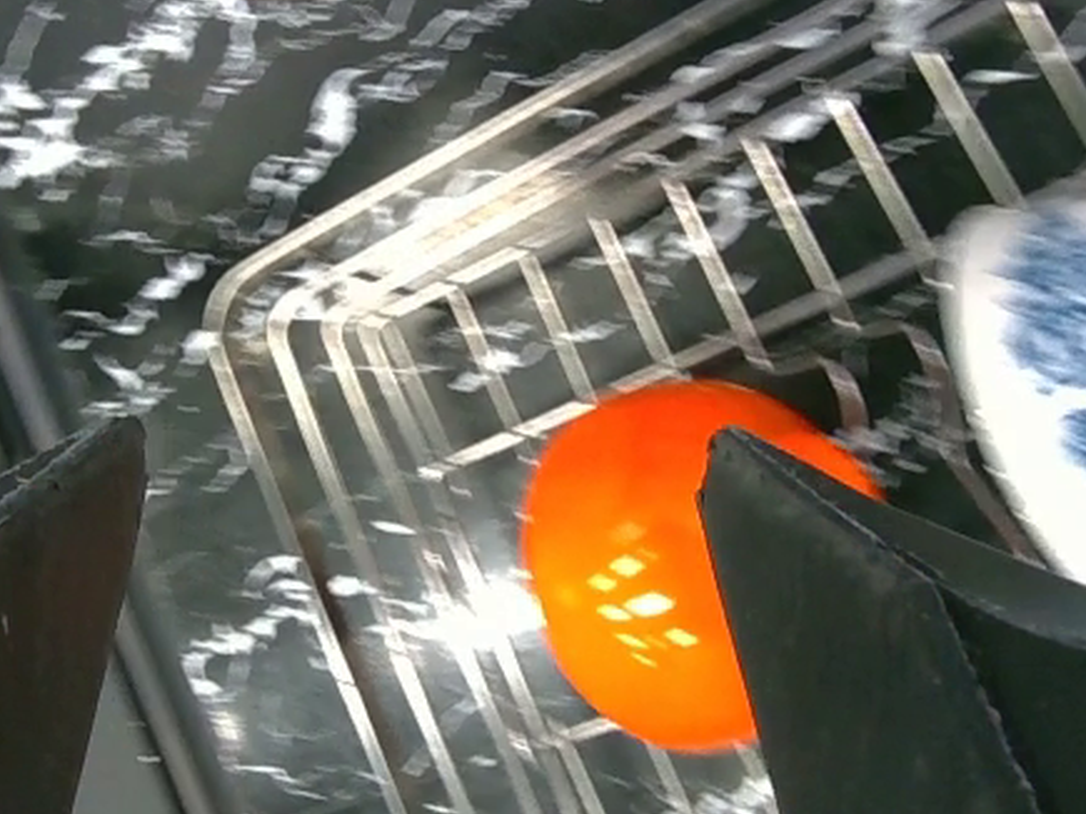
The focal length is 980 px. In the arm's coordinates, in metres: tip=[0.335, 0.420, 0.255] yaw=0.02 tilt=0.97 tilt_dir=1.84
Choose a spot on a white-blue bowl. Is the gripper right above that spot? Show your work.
White-blue bowl: pixel (1079, 303)
Where the gripper would land: (603, 408)
Offset right in the image ~ 0.117 m
Offset up in the image ~ 0.026 m
Image right, in the arm's axes = (cos(yaw), sin(yaw)) = (cos(0.02), sin(0.02)) = (1.000, 0.020)
Image up, in the arm's axes = (-sin(yaw), cos(yaw)) = (-0.020, 1.000)
Move = offset right * image right + offset up * image up = 0.117 * (1.000, 0.020) + 0.026 * (-0.020, 1.000) = (0.116, 0.028) m
Target = tip + move = (0.335, 0.420) + (0.116, 0.028) = (0.451, 0.448) m
Distance to move = sqrt(0.116**2 + 0.028**2) = 0.119 m
Lined up (within 0.02 m)? 0.119 >= 0.02, so no
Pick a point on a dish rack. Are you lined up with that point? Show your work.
Dish rack: pixel (725, 203)
Where the gripper would land: (603, 408)
Offset right in the image ~ 0.033 m
Offset up in the image ~ 0.073 m
Image right, in the arm's axes = (cos(yaw), sin(yaw)) = (cos(0.02), sin(0.02)) = (1.000, 0.020)
Image up, in the arm's axes = (-sin(yaw), cos(yaw)) = (-0.020, 1.000)
Move = offset right * image right + offset up * image up = 0.033 * (1.000, 0.020) + 0.073 * (-0.020, 1.000) = (0.032, 0.074) m
Target = tip + move = (0.335, 0.420) + (0.032, 0.074) = (0.367, 0.494) m
Distance to move = sqrt(0.032**2 + 0.074**2) = 0.081 m
Lined up (within 0.02 m)? 0.081 >= 0.02, so no
